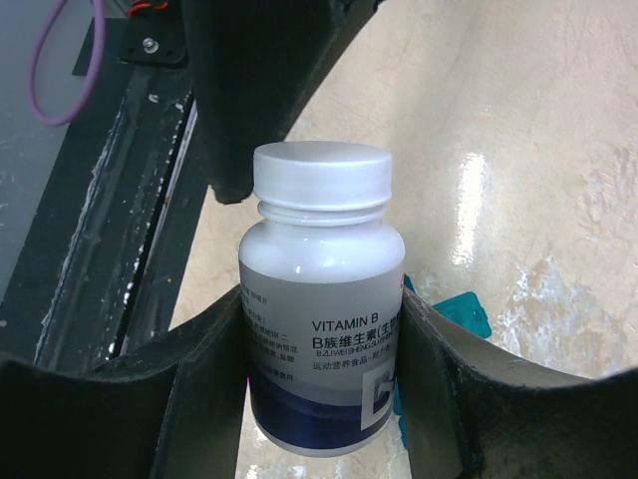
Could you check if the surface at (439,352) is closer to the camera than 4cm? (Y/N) N.
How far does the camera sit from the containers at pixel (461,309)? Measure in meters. 0.234m from the camera.
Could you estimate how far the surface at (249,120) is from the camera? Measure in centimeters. The camera is 12.1cm from the surface at (249,120).
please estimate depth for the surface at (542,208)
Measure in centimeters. It's 28.1cm away.
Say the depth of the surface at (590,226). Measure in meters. It's roughly 0.272m from the lens.
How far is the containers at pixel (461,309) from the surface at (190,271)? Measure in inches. About 8.1in.
